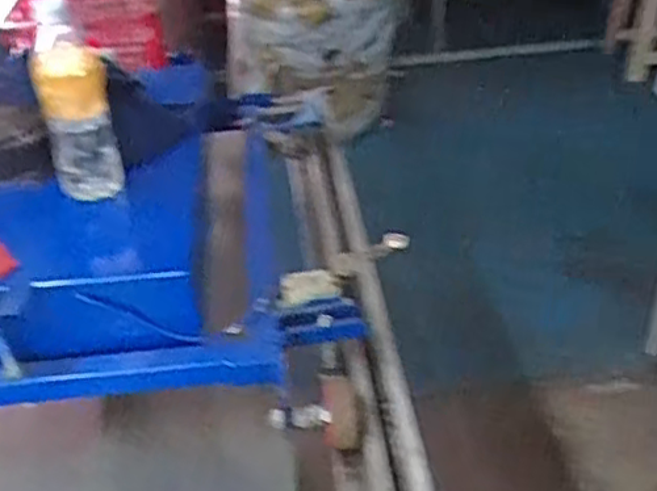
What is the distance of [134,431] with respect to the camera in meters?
0.755

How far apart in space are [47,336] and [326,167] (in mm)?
523

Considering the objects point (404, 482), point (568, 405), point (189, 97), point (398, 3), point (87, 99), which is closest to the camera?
point (404, 482)

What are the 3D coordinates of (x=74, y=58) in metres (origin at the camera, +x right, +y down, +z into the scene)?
(-0.254, -0.187, 0.782)

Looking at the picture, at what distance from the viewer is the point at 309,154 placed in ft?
3.934

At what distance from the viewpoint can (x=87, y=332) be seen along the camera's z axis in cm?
75.0

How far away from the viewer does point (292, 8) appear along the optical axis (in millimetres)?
2190

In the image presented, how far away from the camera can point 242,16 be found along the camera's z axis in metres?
2.394

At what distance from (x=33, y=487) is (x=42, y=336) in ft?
0.461

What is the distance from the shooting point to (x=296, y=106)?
112.7 cm

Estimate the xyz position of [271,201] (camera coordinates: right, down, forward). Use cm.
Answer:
(-7.7, -5.9, 106.1)

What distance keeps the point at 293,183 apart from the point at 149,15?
189.6 cm

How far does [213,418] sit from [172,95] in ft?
1.549

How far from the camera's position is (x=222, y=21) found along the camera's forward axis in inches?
100.03

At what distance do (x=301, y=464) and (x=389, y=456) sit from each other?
0.084 metres

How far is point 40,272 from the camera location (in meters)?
0.853

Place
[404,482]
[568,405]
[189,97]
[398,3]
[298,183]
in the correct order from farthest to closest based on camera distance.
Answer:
[398,3] → [568,405] → [298,183] → [189,97] → [404,482]

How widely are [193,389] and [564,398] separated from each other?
113.3 cm

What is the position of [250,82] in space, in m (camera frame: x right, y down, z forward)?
(-0.269, -0.562, 2.706)

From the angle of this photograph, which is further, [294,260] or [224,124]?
[224,124]

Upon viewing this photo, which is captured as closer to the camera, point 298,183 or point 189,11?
point 298,183

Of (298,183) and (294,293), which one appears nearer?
(294,293)

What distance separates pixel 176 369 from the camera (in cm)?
75.7
